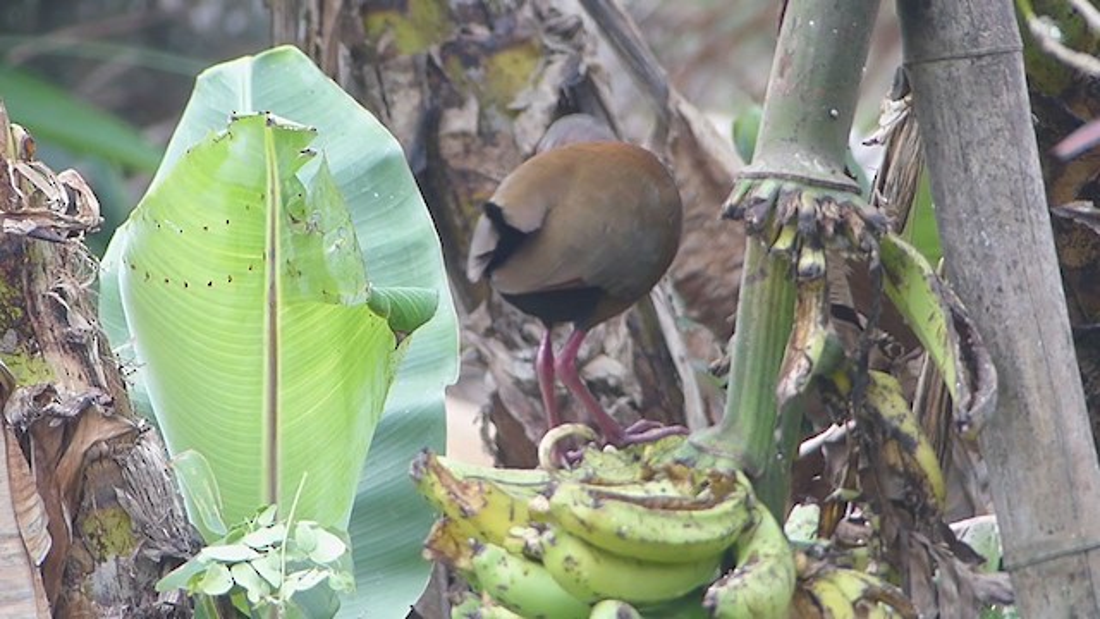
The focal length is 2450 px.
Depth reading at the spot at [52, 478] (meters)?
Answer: Approximately 1.86 meters
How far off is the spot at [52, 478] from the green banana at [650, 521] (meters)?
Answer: Approximately 0.48 meters
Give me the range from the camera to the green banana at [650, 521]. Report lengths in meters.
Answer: Approximately 1.70 meters
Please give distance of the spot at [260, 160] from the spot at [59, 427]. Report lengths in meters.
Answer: Approximately 0.29 meters
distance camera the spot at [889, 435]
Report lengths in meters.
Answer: Approximately 1.79 meters
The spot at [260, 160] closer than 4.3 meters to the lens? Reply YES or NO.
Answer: YES
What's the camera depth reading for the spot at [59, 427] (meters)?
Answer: Approximately 1.86 meters
